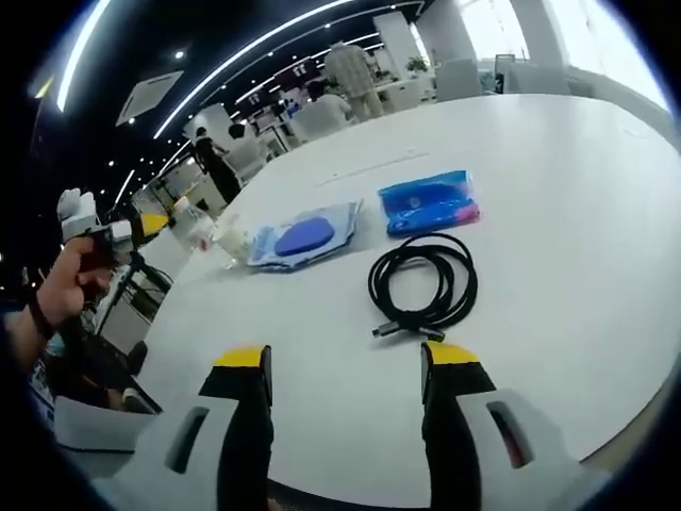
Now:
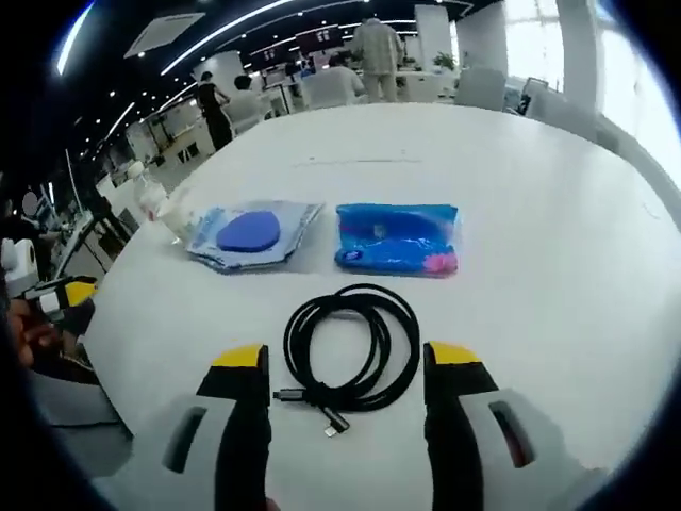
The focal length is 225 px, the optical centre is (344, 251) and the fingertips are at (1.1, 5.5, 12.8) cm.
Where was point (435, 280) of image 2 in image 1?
[466, 226]
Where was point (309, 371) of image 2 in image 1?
[394, 306]
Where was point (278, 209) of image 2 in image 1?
[324, 213]
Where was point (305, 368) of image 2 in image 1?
[391, 305]
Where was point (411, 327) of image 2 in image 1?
[463, 257]
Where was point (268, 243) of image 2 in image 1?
[326, 237]
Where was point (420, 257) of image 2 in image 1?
[451, 212]
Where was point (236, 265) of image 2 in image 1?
[303, 260]
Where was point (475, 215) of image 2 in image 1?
[485, 177]
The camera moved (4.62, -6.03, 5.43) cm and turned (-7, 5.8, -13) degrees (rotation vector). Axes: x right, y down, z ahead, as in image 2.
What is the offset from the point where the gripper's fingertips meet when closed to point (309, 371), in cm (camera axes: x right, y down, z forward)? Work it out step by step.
Match in image 1: (394, 306)
Lens distortion: too large to triangulate
Depth by eye ≈ 16.0 cm
Right of the camera ≈ -2.8 cm
Down from the camera ≈ 9.5 cm
From the fingertips = (right, down, depth) - fingertips = (-2.8, 9.5, 16.0) - (1.1, 5.5, 12.8) = (-3.9, 4.0, 3.2) cm
Between the fingers? no
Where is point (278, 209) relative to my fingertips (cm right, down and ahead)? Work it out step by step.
Match in image 1: (324, 213)
Lens distortion: too large to triangulate
Depth by eye ≈ 31.6 cm
Right of the camera ≈ -9.7 cm
Down from the camera ≈ -6.2 cm
From the fingertips = (right, down, depth) - fingertips = (-9.7, -6.2, 31.6) - (1.1, 5.5, 12.8) = (-10.8, -11.7, 18.8) cm
Between the fingers? no
